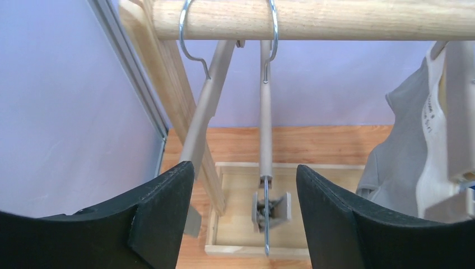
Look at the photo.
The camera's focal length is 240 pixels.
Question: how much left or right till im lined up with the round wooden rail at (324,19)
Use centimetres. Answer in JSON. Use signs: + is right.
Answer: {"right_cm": 5.5}

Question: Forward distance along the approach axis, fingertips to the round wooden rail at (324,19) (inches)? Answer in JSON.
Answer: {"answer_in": 3.4}

